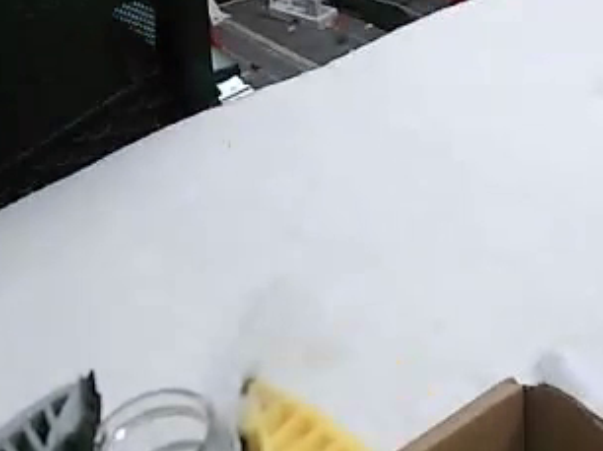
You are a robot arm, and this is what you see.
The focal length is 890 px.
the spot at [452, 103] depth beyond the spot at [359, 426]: 140 mm.
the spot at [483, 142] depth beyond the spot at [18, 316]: 66 mm.
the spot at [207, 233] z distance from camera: 331 mm.
